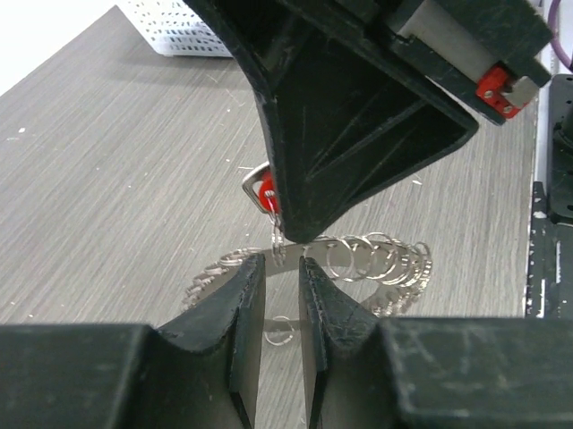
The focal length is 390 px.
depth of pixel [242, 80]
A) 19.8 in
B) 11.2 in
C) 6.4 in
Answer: A
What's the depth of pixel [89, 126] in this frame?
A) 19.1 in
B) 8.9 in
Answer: A
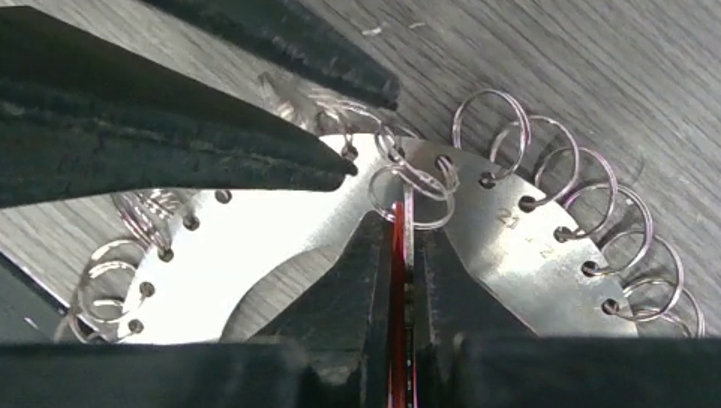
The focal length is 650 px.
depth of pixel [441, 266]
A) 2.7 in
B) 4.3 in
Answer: B
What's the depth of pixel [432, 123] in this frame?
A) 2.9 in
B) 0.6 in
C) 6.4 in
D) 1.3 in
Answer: C
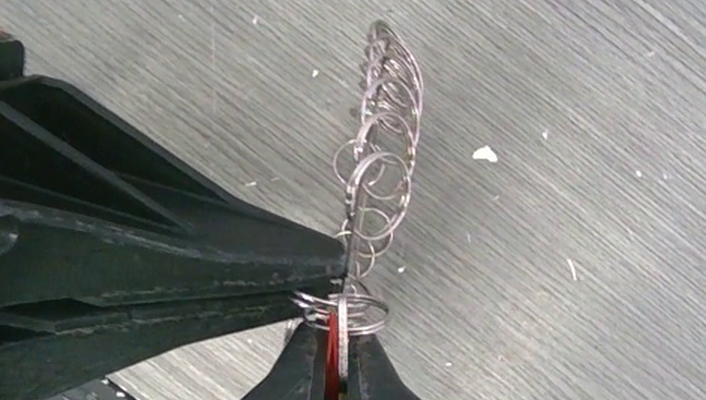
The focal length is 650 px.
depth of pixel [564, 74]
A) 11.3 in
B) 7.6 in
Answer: A
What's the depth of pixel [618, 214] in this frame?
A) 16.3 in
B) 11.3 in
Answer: B
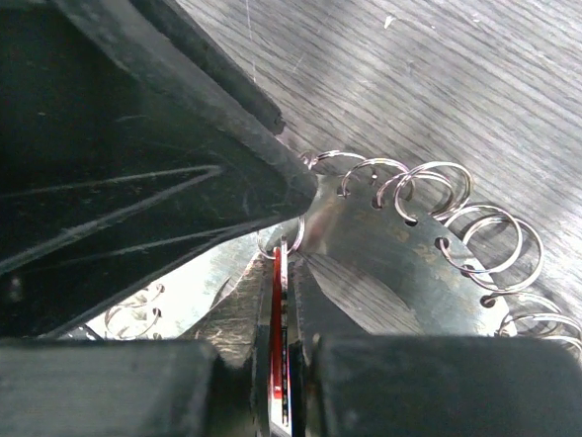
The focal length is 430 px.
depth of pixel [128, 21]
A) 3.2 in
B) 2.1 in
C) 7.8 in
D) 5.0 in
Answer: B
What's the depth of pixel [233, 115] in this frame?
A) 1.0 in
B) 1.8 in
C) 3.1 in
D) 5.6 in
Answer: C
